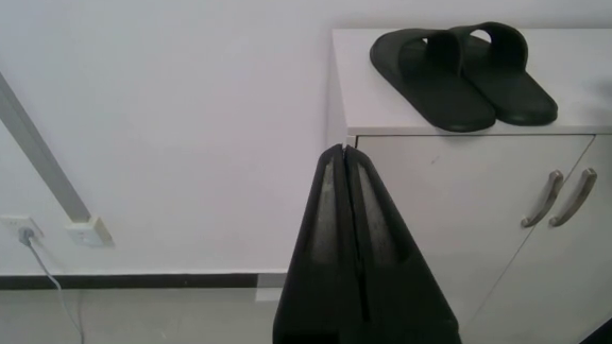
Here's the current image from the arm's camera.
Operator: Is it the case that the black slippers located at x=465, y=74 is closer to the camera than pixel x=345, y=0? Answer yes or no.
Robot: yes
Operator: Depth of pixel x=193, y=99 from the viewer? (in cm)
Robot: I'd say 65.6 cm.
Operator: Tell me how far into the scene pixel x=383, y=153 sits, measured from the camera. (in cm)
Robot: Its depth is about 36.3 cm.
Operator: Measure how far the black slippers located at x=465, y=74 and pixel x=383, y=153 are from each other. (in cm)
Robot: It's about 15.3 cm.
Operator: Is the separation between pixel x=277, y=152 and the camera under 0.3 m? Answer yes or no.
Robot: no
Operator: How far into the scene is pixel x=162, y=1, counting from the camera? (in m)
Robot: It's about 0.549 m away.
